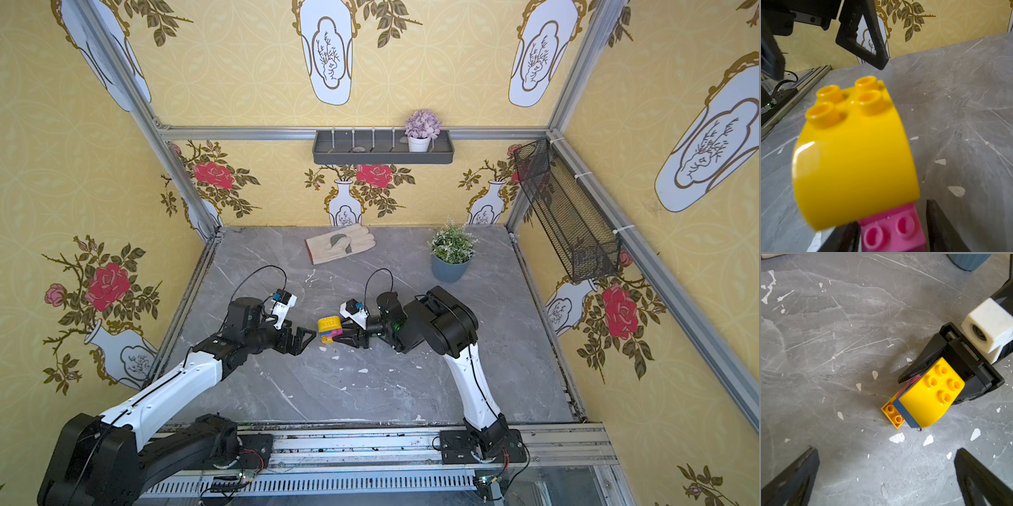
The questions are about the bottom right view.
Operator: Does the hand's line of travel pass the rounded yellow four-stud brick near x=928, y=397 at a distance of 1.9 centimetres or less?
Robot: no
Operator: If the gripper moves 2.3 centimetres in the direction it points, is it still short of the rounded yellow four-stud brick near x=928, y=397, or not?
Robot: yes
